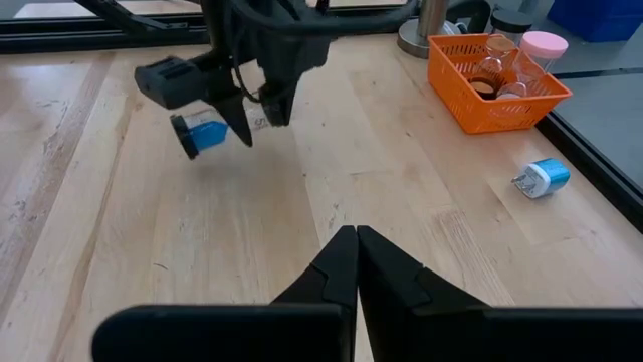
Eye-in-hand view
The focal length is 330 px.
The estimated width of the blue-capped vial at pixel (544, 176) is 0.046 metres.
The distance between the lens and the blue-capped vial at pixel (544, 176) is 0.308 metres.
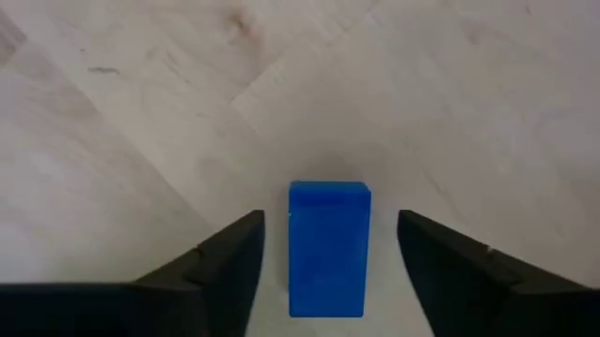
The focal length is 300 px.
The estimated width of the block is 0.035 metres.
The distance between the lens and the block is 0.131 metres.
